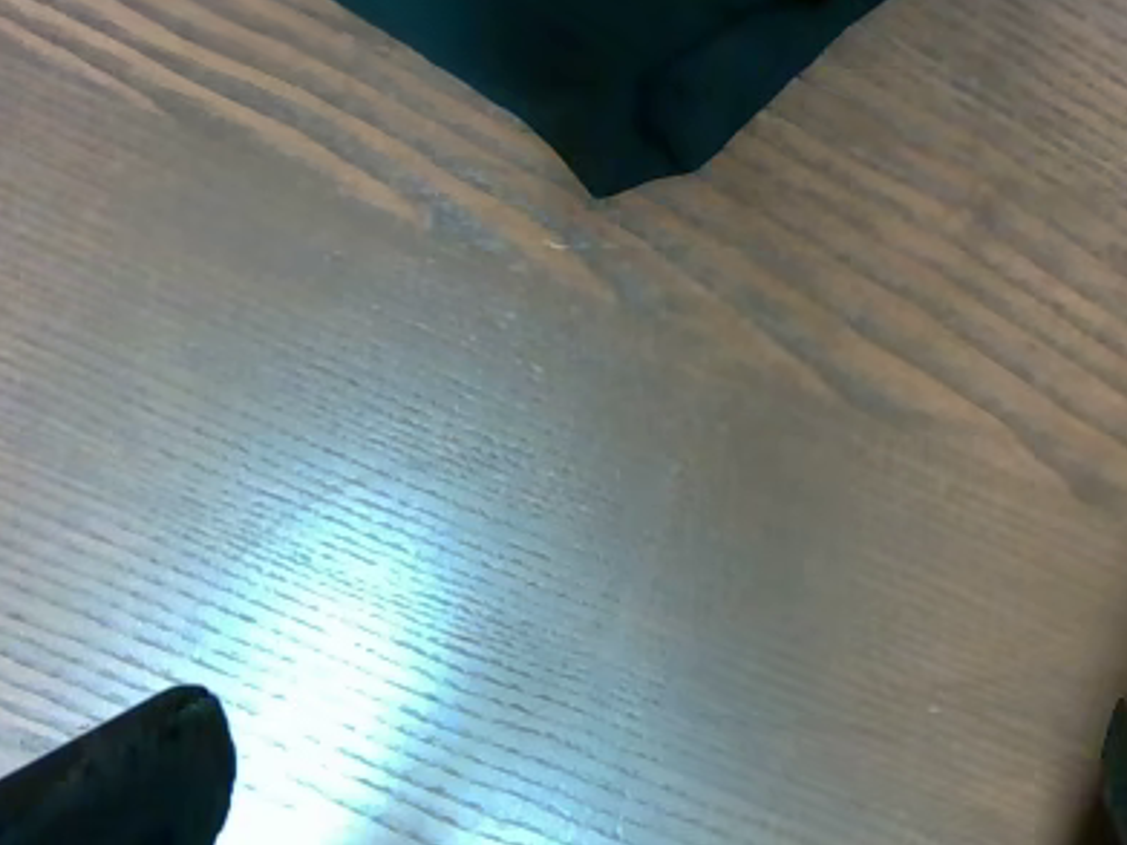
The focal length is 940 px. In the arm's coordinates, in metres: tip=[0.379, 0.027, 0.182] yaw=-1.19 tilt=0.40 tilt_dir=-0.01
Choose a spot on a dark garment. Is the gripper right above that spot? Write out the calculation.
Dark garment: at (624, 1)
Spot straight below the gripper: (570, 455)
Error right in the image ≈ 0.011 m
Error up in the image ≈ 0.119 m
Image right, in the arm's axes = (cos(yaw), sin(yaw)) = (cos(-1.19), sin(-1.19)) = (0.372, -0.928)
Image up, in the arm's axes = (-sin(yaw), cos(yaw)) = (0.928, 0.372)
Move = error right × image right + error up × image up = 0.011 × (0.372, -0.928) + 0.119 × (0.928, 0.372) = (0.115, 0.034) m
Target = tip + move = (0.379, 0.027) + (0.115, 0.034) = (0.494, 0.061) m
Length of the move = √(0.115² + 0.034²) = 0.120 m
Lined up (within 0.02 m)? 0.120 ≥ 0.02, so no
